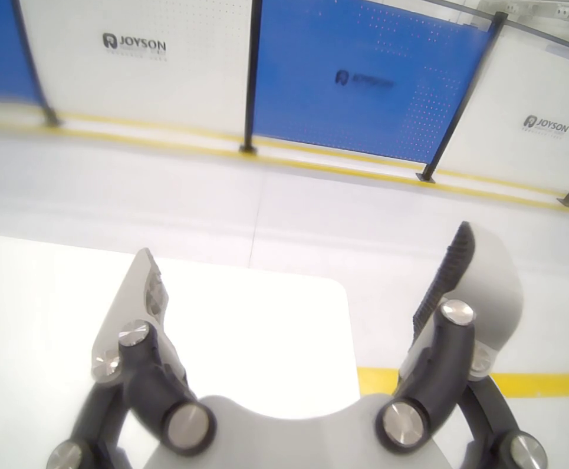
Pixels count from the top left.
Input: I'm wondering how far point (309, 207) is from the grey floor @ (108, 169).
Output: 122.0 centimeters
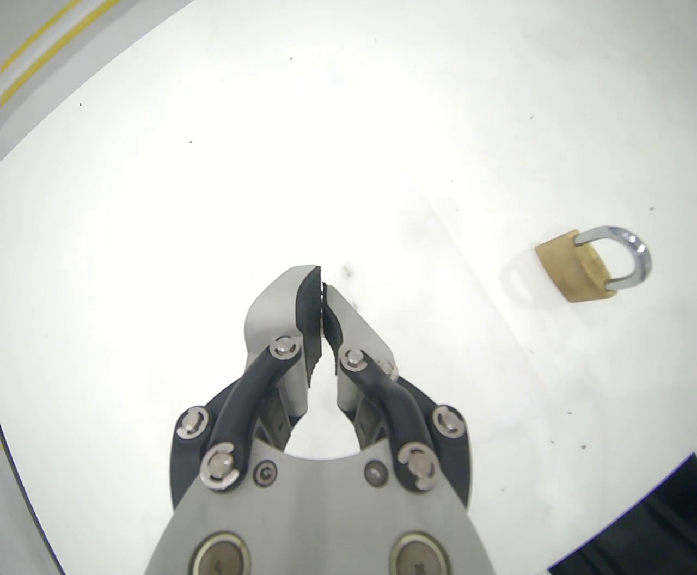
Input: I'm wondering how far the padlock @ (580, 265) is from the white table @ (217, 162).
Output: 27.2 centimeters
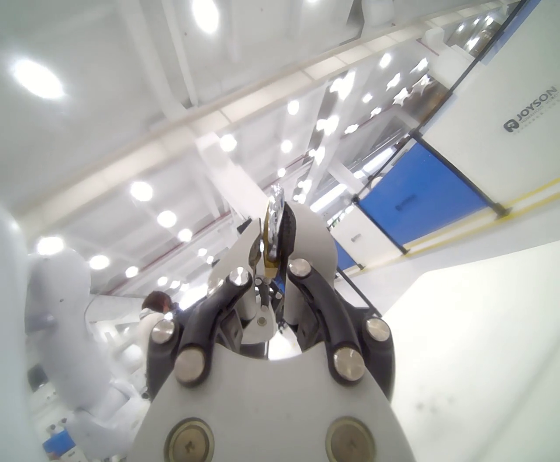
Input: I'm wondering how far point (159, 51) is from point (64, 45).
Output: 73.6 centimeters
